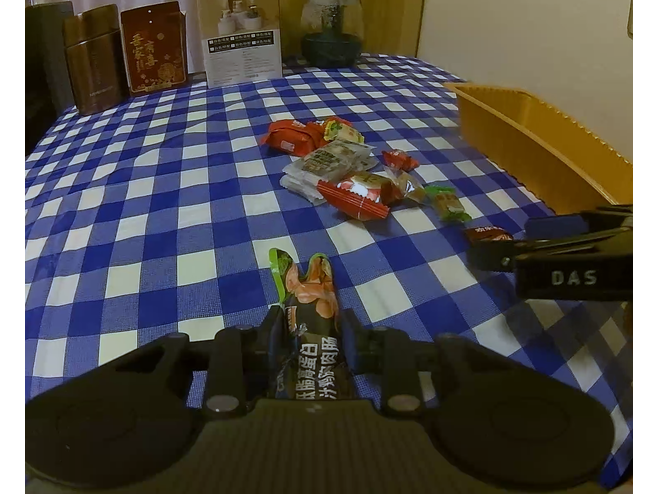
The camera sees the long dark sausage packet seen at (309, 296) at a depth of 0.148 meters.
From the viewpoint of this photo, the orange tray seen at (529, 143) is 0.244 meters away.
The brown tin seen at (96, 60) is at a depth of 0.335 meters.
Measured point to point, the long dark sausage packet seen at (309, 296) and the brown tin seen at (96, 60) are 0.540 meters apart.
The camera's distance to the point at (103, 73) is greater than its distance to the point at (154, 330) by 0.204 meters.
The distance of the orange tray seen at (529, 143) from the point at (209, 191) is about 0.306 meters.
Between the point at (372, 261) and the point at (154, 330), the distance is 0.146 meters.
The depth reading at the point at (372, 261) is 0.206 meters.
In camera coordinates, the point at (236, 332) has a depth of 0.096 meters.
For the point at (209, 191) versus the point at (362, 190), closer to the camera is the point at (362, 190).
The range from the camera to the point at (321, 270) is 0.163 meters.
